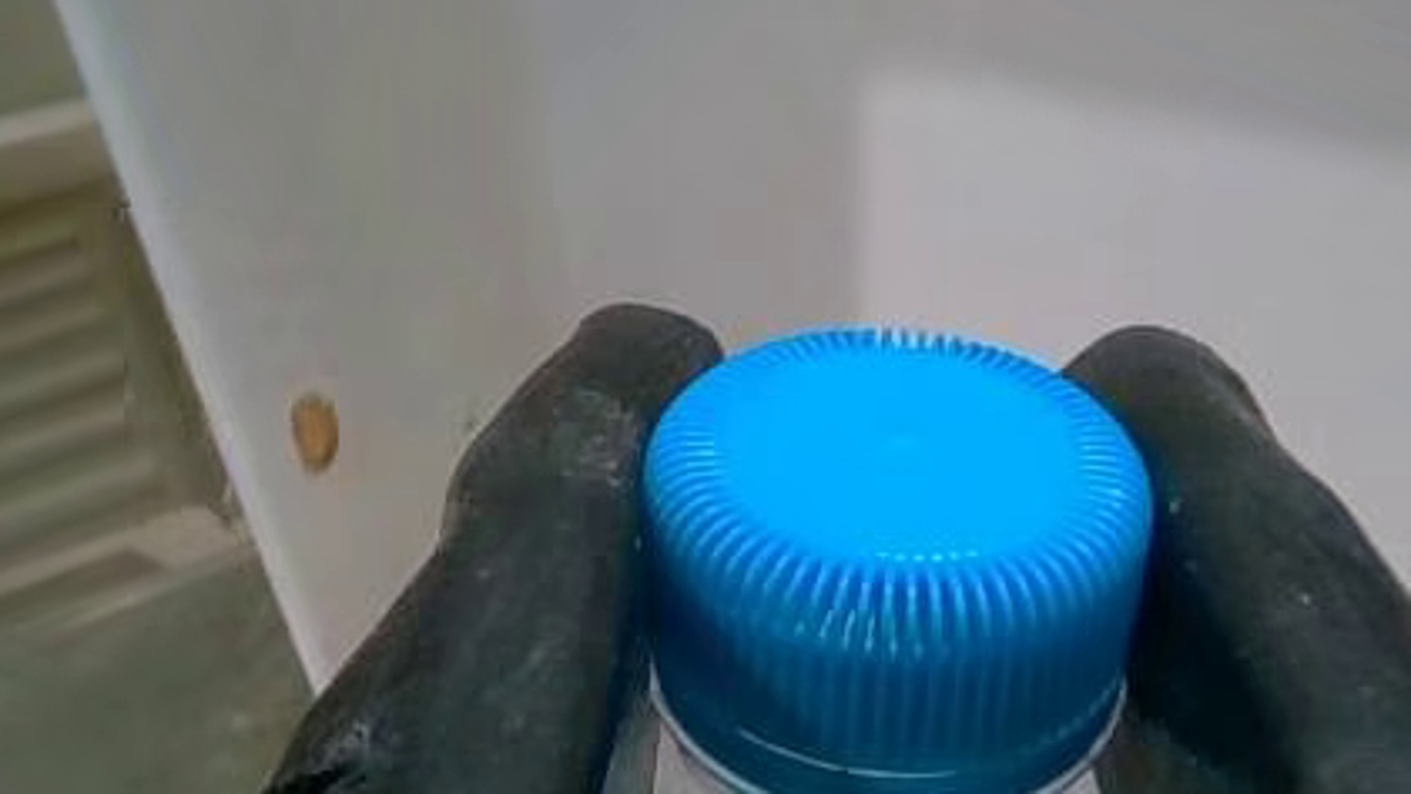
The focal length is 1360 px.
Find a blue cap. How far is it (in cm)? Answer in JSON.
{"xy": [896, 520], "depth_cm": 7.4}
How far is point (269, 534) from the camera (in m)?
0.23
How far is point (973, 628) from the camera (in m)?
0.07
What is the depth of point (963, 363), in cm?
8.8
